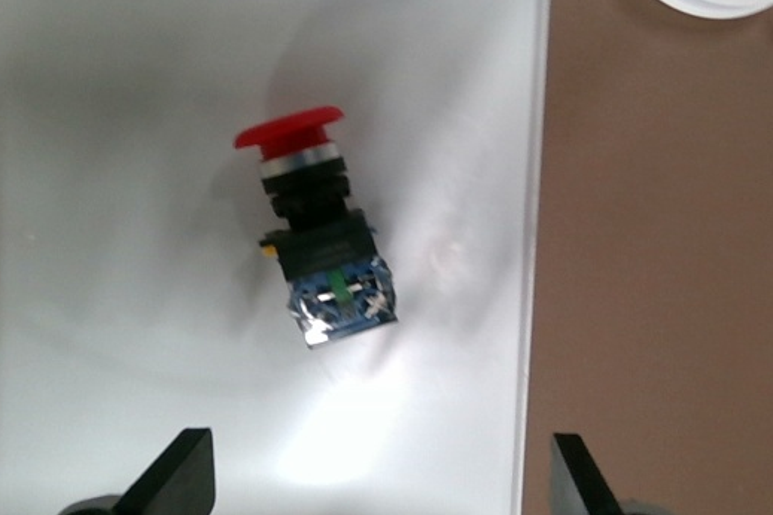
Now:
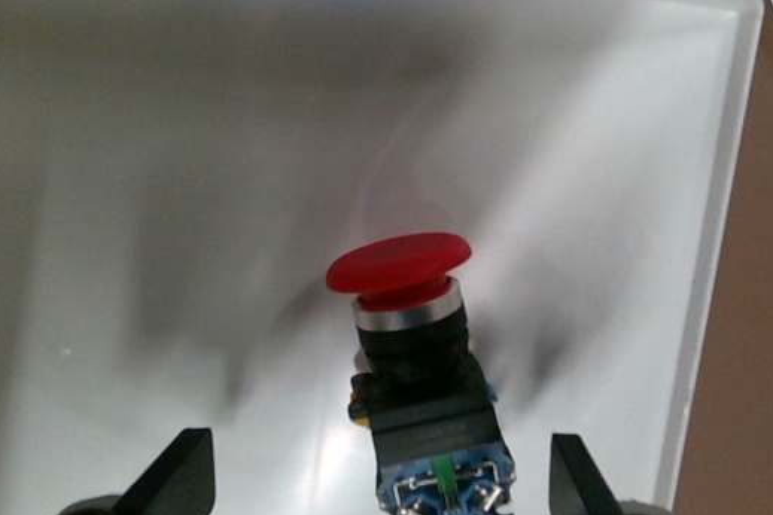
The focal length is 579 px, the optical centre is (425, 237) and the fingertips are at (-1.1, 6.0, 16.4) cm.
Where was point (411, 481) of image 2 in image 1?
[314, 295]
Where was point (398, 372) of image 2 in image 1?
[293, 206]
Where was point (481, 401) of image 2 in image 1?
[360, 224]
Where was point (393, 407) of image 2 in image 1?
[292, 233]
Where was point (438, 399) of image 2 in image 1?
[325, 225]
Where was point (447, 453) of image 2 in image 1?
[338, 267]
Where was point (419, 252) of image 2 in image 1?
[301, 114]
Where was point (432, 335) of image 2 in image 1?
[316, 174]
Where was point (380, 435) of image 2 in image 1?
[284, 253]
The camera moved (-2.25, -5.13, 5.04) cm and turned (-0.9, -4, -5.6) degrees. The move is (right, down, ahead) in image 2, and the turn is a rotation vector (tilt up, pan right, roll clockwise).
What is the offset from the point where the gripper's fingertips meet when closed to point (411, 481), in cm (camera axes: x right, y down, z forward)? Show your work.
In image 1: (314, 295)
Lens distortion: small
Without the rotation = (314, 295) rotated by (0.9, 4, 5.6) degrees = (351, 276)
Parallax in y = 276 - 481 = -205 px
Pixels from centre = 276 - 237 = 39 px
Depth = (focal length * move down - pixels from centre * move ahead) / parallax = (579 * (-5.13) - 39 * 5.04) / (-205) = (-2970.27 - 196.56) / (-205) = -3166.83 / (-205) = 15.4 cm
Right of the camera = (x - centre x) * depth / focal length = (411 - 425) * 15.4 / 579 = -0.4 cm
Down from the camera = (y - centre y) * depth / focal length = (481 - 237) * 15.4 / 579 = 6.5 cm
Offset = (right, down, depth) - fingertips = (-0.4, 6.5, 15.4) - (-1.1, 6.0, 16.4) = (0.7, 0.5, -1.0) cm
Is that point where the fingertips would close? yes
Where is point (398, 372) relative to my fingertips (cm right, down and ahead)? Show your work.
In image 1: (293, 206)
Lens distortion: small
Without the rotation = (293, 206) rotated by (0.9, 4, 5.6) degrees = (339, 187)
Parallax in y = 187 - 372 = -185 px
Pixels from centre = 187 - 237 = -50 px
Depth = (focal length * move down - pixels from centre * move ahead) / parallax = (579 * (-5.13) - (-50) * 5.04) / (-185) = (-2970.27 - (-252)) / (-185) = -2718.27 / (-185) = 14.7 cm
Right of the camera = (x - centre x) * depth / focal length = (398 - 425) * 14.7 / 579 = -0.7 cm
Down from the camera = (y - centre y) * depth / focal length = (372 - 237) * 14.7 / 579 = 3.4 cm
Offset = (right, down, depth) - fingertips = (-0.7, 3.4, 14.7) - (-1.1, 6.0, 16.4) = (0.4, -2.6, -1.7) cm
Is that point where the fingertips would close? no
